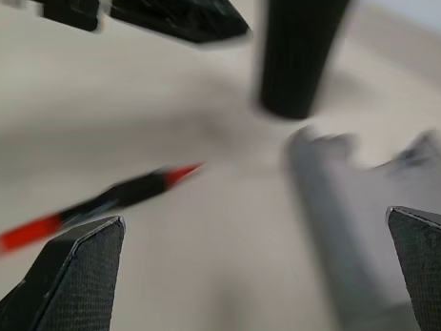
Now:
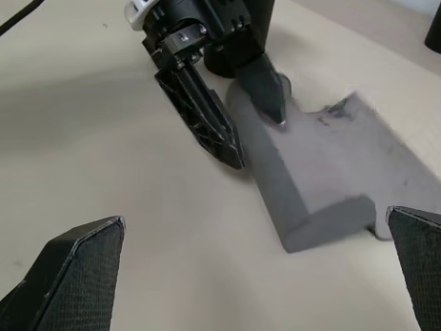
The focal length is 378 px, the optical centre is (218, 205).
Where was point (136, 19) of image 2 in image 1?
moved
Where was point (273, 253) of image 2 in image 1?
out of view
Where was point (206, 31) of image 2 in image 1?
moved
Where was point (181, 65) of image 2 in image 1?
moved
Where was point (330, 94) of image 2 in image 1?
[396, 146]
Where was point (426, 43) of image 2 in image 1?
out of view
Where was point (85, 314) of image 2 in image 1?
on the gripper
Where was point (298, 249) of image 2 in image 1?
out of view
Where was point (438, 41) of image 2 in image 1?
out of view
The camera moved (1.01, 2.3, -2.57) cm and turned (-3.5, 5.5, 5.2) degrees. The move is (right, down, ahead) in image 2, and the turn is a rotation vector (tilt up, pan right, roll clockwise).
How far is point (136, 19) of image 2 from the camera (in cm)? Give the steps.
Same point in image 1: it moved, so can't triangulate
Estimated depth ≈ 22.5 cm
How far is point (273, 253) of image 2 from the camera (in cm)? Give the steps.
Same point in image 1: out of view, so can't triangulate
Estimated depth ≈ 22.4 cm
